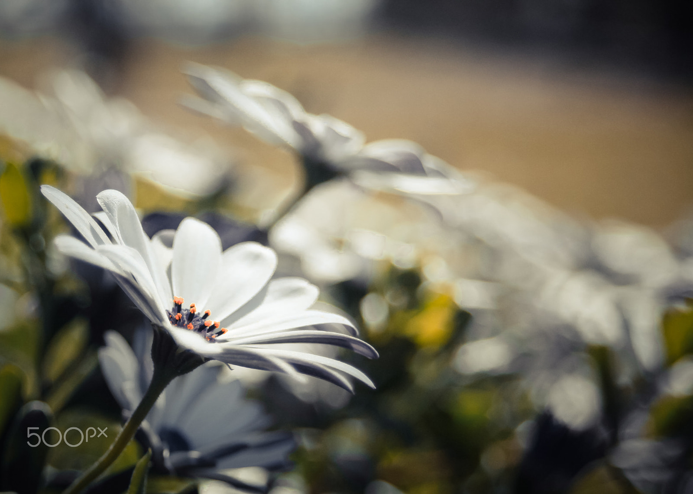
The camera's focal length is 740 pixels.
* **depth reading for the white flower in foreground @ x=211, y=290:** 138 mm.
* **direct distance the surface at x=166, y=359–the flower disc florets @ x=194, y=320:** 15 mm.
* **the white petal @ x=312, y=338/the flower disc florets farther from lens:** The flower disc florets.
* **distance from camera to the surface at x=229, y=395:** 152 mm.
